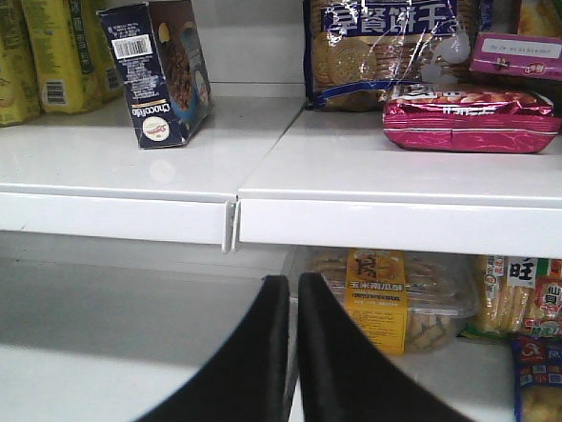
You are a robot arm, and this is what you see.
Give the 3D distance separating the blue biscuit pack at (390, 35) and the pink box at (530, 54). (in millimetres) 150 mm.
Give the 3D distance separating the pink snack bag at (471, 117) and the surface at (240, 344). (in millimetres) 307 mm.
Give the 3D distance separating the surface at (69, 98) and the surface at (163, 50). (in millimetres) 216 mm.
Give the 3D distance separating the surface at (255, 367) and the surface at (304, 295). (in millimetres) 30 mm.
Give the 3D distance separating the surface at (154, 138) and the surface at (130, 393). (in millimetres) 323 mm.
